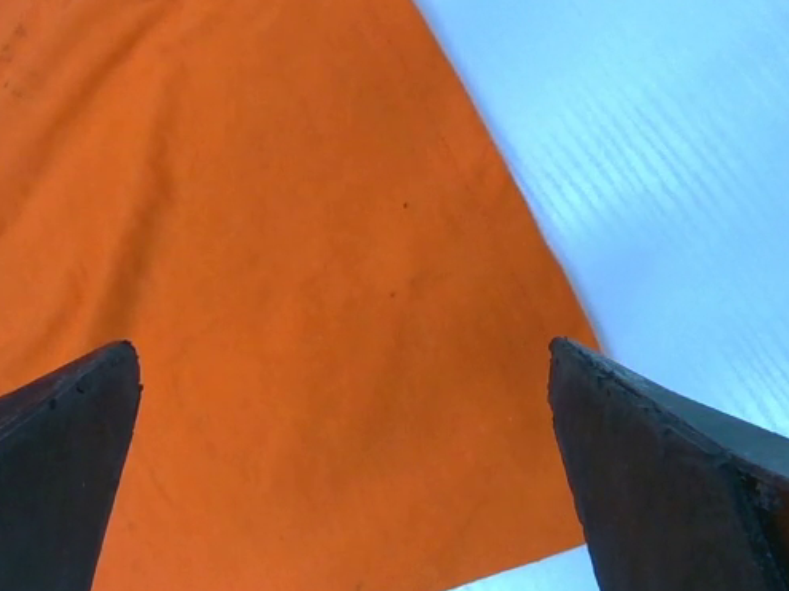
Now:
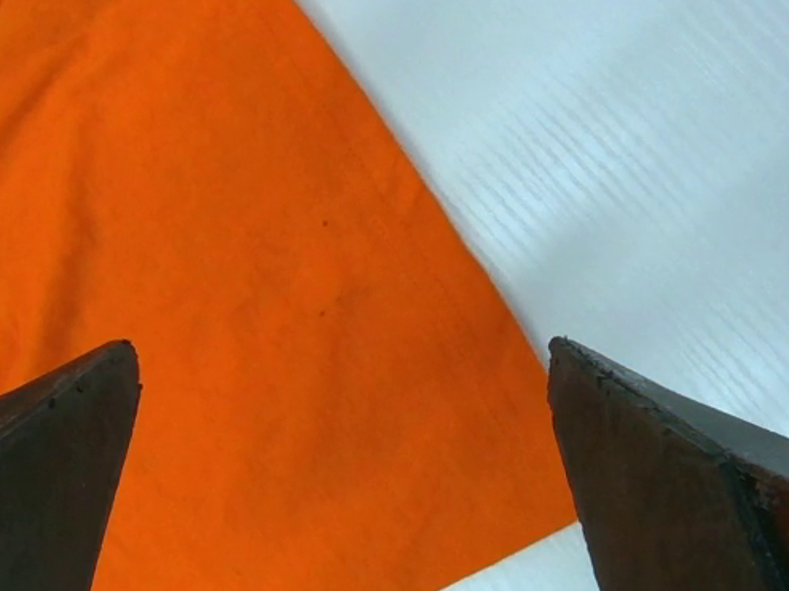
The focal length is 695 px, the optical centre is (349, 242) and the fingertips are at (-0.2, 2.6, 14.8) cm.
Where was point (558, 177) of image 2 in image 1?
[649, 184]
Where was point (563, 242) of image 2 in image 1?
[645, 249]
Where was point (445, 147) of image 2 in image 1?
[536, 141]
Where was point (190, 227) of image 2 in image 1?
[267, 194]
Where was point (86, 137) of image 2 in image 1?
[172, 95]
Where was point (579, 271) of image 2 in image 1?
[656, 277]
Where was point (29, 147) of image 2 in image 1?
[114, 99]
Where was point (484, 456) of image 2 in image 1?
[541, 453]
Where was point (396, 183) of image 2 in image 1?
[482, 174]
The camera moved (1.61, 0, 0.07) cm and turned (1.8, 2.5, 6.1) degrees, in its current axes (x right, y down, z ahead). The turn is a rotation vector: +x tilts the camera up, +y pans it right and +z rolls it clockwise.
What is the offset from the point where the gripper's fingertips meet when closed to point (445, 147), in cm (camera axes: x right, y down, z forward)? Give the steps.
In image 1: (536, 141)
Lens distortion: small
Corrected for the turn = (536, 141) rotated by (-1.8, -2.5, -6.1) degrees = (493, 147)
Disparity in x = 493 - 445 = 48 px
Pixels from centre = 493 - 349 = 144 px
Depth = (focal length * move right - pixels from centre * move ahead) / disparity = (695 * 1.61 - 144 * 0.07) / 48 = (1118.95 - 10.08) / 48 = 1108.87 / 48 = 23.1 cm
Right of the camera = (x - centre x) * depth / focal length = (445 - 349) * 23.1 / 695 = 3.2 cm
Down from the camera = (y - centre y) * depth / focal length = (147 - 242) * 23.1 / 695 = -3.2 cm
From the fingertips = (right, down, depth) - fingertips = (3.2, -3.2, 23.1) - (-0.2, 2.6, 14.8) = (3.4, -5.8, 8.3) cm
Would the fingertips close on that exact spot? no
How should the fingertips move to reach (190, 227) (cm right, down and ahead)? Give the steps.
In image 1: (267, 194)
Lens distortion: small
Corrected for the turn = (267, 194) rotated by (-1.8, -2.5, -6.1) degrees = (233, 226)
Disparity in x = 233 - 190 = 43 px
Pixels from centre = 233 - 349 = -116 px
Depth = (focal length * move right - pixels from centre * move ahead) / disparity = (695 * 1.61 - (-116) * 0.07) / 43 = (1118.95 - (-8.12)) / 43 = 1127.07 / 43 = 26.2 cm
Right of the camera = (x - centre x) * depth / focal length = (190 - 349) * 26.2 / 695 = -6.0 cm
Down from the camera = (y - centre y) * depth / focal length = (227 - 242) * 26.2 / 695 = -0.6 cm
From the fingertips = (right, down, depth) - fingertips = (-6.0, -0.6, 26.2) - (-0.2, 2.6, 14.8) = (-5.8, -3.2, 11.4) cm
Would the fingertips close on that exact spot? no
